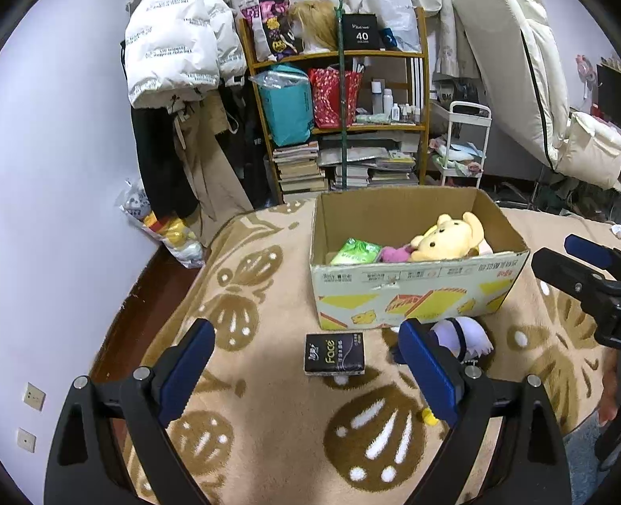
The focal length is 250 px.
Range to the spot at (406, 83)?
35.6 inches or so.
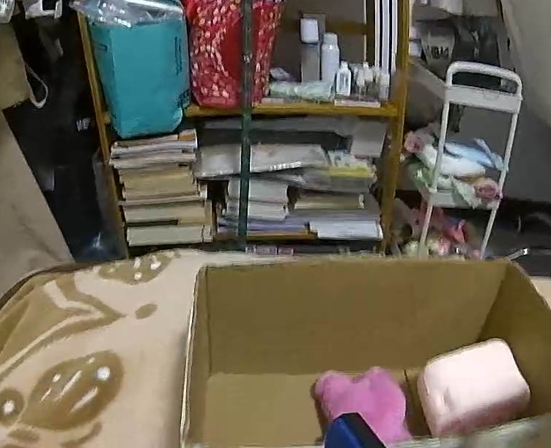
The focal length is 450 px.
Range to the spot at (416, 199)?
50.5 inches or so.
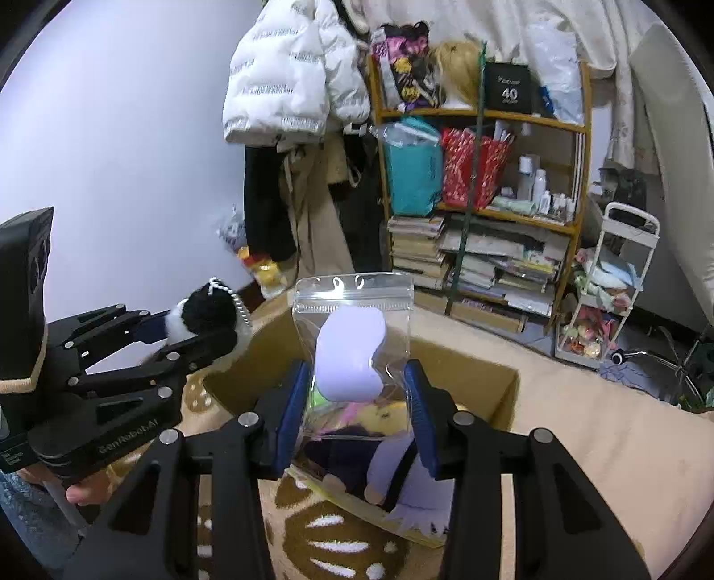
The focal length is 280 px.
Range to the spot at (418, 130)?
28.4 inches or so.
